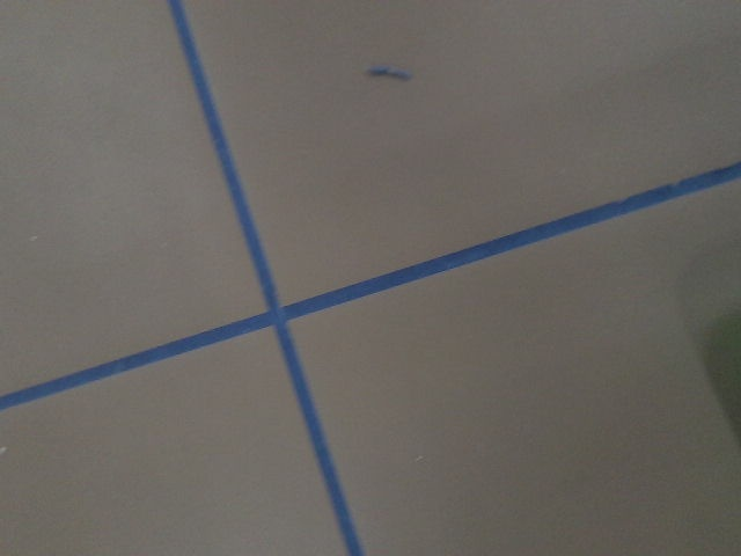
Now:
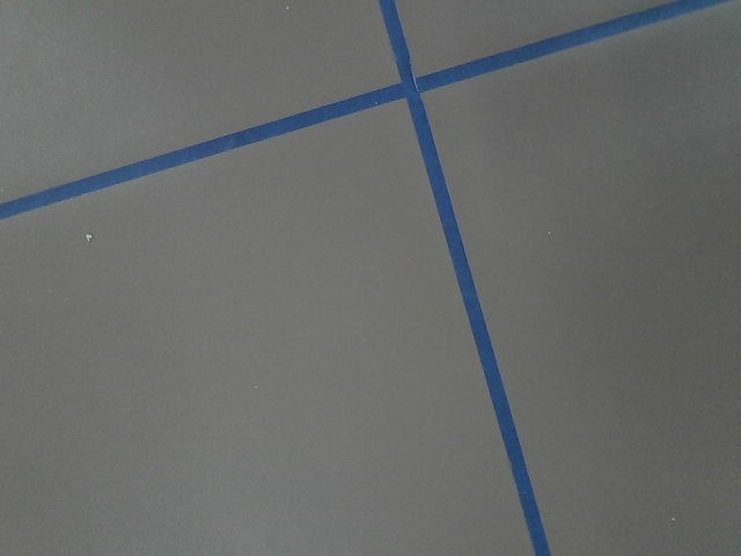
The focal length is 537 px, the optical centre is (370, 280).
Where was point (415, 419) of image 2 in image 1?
out of view
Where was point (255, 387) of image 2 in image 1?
out of view
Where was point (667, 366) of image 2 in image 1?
out of view
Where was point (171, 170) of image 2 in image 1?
out of view
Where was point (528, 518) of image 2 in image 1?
out of view
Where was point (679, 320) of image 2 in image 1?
out of view
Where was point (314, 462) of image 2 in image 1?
out of view
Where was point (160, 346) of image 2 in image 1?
out of view
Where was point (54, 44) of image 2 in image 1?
out of view
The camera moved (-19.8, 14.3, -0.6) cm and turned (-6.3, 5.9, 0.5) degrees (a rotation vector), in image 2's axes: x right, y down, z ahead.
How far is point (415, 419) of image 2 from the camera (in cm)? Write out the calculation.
Same point in image 1: out of view, so can't triangulate
Depth ≈ 36.3 cm
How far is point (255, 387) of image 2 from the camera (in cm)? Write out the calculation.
Same point in image 1: out of view, so can't triangulate
Depth ≈ 36.6 cm
